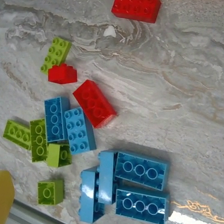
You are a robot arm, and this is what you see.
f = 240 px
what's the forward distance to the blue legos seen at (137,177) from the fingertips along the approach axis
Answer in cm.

about 15.0cm

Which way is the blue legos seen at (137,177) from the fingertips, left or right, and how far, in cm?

right 1.4cm

